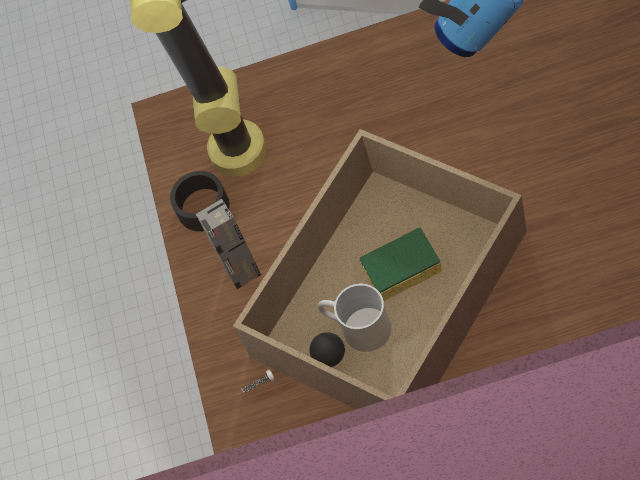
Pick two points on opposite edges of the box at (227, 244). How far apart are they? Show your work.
True size ≈ 5.0 cm
Opposite edges: (215, 251), (242, 237)
Size in the image = √((242 - 215)² + (251 - 237)²) = 30 px
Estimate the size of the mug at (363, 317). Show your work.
True size ≈ 10.9 cm
Opposite edges: (341, 292), (385, 342)
Size in the image = √((385 - 341)² + (342 - 292)²) = 67 px
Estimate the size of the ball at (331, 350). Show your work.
True size ≈ 5.6 cm
Opposite edges: (312, 340), (343, 356)
Size in the image = √((343 - 312)² + (356 - 340)²) = 35 px
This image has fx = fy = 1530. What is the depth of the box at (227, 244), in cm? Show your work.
Depth = focal length × true size / size in the image = 1530 × 5.0 / 30 = 255.0 cm
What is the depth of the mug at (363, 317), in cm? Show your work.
Depth = focal length × true size / size in the image = 1530 × 10.9 / 67 = 248.9 cm
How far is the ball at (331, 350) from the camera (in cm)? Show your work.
Depth = focal length × true size / size in the image = 1530 × 5.6 / 35 = 244.8 cm
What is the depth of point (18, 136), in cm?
376.2
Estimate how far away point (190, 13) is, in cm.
384.5
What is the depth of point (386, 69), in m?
2.725
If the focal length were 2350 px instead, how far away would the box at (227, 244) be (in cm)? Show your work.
Depth = focal length × true size / size in the image = 2350 × 5.0 / 30 = 391.7 cm
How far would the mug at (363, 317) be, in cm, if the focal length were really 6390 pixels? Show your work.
Depth = focal length × true size / size in the image = 6390 × 10.9 / 67 = 1039.6 cm
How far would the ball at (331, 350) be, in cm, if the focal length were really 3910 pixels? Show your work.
Depth = focal length × true size / size in the image = 3910 × 5.6 / 35 = 625.6 cm
